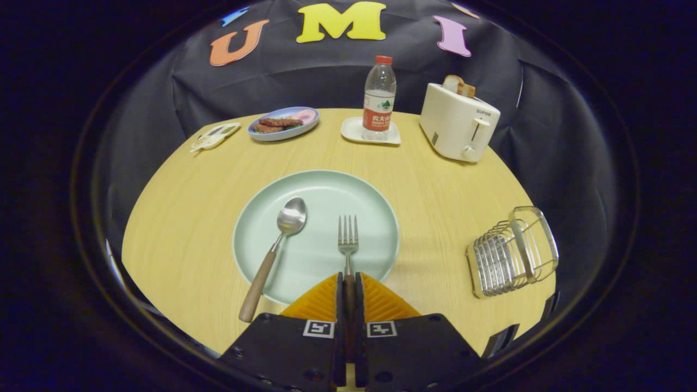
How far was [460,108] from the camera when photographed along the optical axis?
243 millimetres

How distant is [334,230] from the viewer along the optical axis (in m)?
0.229

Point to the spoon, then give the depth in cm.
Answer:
[275, 251], 18.1 cm

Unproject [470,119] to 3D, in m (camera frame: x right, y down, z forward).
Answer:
(0.228, -0.178, 0.248)

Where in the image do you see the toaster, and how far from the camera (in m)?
[459,122], 0.267 m

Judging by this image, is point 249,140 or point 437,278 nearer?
point 437,278

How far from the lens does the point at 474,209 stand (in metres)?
0.258

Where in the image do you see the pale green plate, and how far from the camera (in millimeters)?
(375,201), 245 millimeters

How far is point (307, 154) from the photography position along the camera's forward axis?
355 mm

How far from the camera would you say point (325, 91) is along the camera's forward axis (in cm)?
58.7

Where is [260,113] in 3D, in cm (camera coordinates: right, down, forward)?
(-43.2, -45.7, 63.3)

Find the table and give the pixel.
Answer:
(179, 228)

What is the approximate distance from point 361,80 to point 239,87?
0.559 m

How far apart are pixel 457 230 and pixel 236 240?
31.4cm

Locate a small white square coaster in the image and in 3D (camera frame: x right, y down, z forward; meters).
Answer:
[353, 132], at (0.000, -0.193, 0.413)

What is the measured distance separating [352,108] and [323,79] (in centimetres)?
19.8

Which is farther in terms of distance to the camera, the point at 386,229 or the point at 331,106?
the point at 331,106

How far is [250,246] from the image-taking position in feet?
0.647

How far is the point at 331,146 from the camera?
1.232 feet

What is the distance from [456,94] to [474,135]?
107 millimetres

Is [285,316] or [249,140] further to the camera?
[249,140]

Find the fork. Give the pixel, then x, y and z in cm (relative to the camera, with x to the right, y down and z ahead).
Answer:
[347, 239], at (-0.7, 5.7, 21.3)

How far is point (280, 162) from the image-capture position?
0.336 metres
